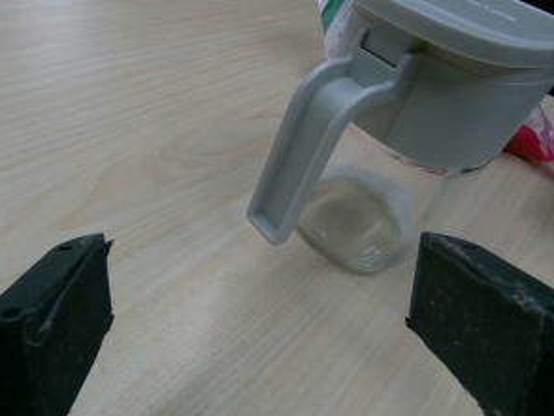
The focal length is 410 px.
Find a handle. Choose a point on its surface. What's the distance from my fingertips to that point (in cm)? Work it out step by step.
Where the fingertips would meet: pixel (265, 253), depth ≈ 11.4 cm
Handle: pixel (353, 83), depth ≈ 14.2 cm
Forward = object depth − fingertip depth = 14.2 − 11.4 = 2.8 cm
Right of the fingertips ≈ 3.3 cm
Down from the fingertips ≈ -5.7 cm
Distance = √(forward² + right² + down²) = √(2.8² + 3.3² + (-5.7)²) = 7.2 cm
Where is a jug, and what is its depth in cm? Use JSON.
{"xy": [451, 68], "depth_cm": 13.0}
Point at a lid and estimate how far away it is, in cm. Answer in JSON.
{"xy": [498, 42], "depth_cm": 11.9}
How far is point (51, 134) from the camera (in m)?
0.231
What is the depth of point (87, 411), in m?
0.135
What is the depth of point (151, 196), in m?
0.212
